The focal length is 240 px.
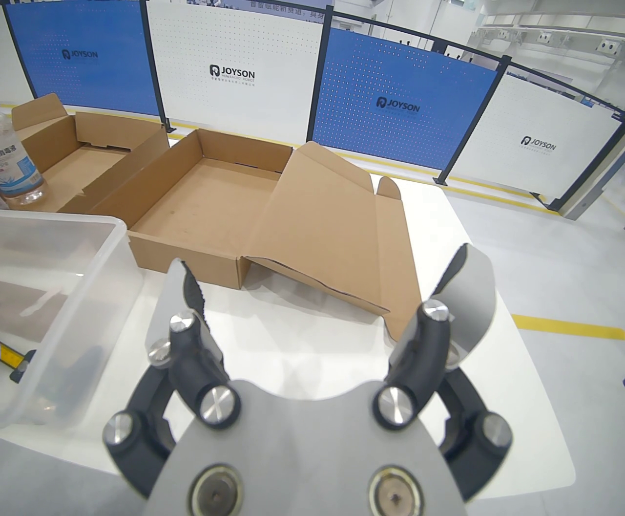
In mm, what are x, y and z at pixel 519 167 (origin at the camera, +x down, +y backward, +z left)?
(-823, -2278, -2123)

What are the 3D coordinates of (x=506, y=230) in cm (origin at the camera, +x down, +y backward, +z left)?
(-15.3, -198.2, -170.3)

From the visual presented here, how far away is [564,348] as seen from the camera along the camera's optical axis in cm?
122.6

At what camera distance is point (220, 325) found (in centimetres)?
28.2

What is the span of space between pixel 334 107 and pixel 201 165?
1.999 metres

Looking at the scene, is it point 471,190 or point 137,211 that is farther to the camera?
point 471,190

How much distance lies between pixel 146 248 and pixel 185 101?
254.6 cm

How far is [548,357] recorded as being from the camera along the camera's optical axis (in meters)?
1.176

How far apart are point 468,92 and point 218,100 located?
222.3 centimetres

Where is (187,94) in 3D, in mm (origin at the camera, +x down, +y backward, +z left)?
(-1443, -2109, 1169)

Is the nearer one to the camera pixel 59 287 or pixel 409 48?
pixel 59 287

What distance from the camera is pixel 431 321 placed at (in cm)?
7.6

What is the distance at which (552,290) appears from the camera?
60.86 inches

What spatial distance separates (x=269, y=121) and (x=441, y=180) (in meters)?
1.875

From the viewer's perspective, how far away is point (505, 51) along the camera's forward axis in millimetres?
2502

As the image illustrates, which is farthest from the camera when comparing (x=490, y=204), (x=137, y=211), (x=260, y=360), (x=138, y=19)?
(x=490, y=204)

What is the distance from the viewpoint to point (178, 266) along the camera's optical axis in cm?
10.3

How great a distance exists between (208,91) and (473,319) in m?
2.681

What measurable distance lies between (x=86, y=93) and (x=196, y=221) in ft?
9.991

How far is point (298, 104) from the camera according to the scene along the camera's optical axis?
2.115 m

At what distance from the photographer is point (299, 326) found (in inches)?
11.69

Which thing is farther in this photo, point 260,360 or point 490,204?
point 490,204

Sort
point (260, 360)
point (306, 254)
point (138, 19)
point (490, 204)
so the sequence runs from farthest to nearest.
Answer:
point (490, 204) > point (138, 19) > point (306, 254) > point (260, 360)
